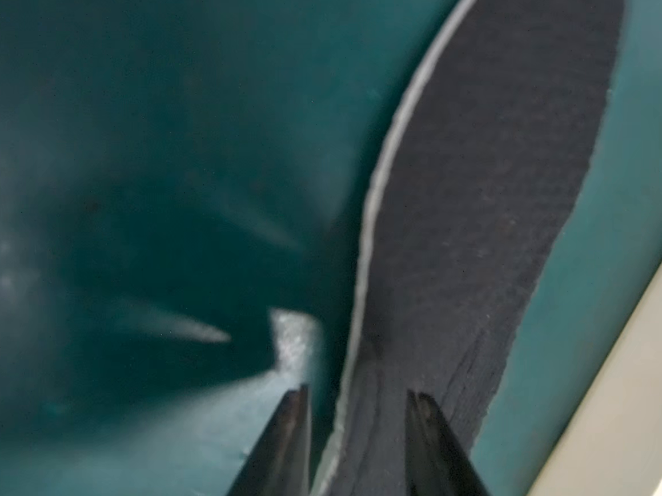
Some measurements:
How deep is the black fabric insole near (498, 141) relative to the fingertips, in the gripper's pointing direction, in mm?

Approx. 36 mm.

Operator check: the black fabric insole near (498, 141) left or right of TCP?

Right.

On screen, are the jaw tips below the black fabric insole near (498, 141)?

Yes.

